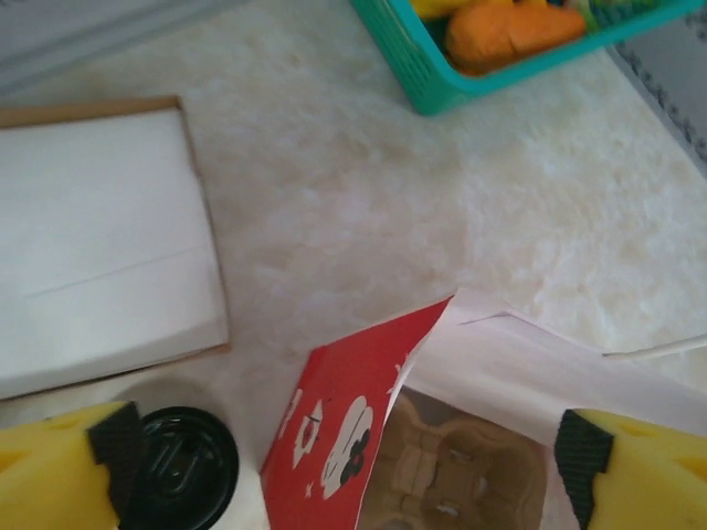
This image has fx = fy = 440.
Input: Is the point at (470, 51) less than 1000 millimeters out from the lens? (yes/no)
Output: yes
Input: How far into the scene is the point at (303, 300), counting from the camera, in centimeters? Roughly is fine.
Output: 39 centimeters
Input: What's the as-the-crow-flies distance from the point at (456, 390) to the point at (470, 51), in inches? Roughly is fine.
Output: 12 inches
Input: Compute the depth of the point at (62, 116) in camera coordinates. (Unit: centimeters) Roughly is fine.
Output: 34 centimeters
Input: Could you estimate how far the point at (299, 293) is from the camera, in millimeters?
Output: 389 millimeters
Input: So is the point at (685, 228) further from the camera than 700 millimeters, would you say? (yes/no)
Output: no
